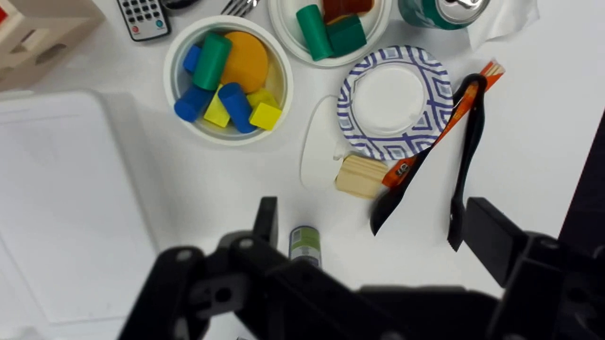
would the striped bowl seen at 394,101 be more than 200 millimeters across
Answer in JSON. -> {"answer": false}
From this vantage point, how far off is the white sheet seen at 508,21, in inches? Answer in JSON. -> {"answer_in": 16.7}
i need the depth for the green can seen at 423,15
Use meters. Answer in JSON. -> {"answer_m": 0.360}
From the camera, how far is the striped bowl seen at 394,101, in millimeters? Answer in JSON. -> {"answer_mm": 483}
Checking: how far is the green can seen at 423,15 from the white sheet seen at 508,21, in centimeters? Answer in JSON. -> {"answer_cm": 14.3}
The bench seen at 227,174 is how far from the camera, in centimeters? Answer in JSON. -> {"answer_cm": 52.9}
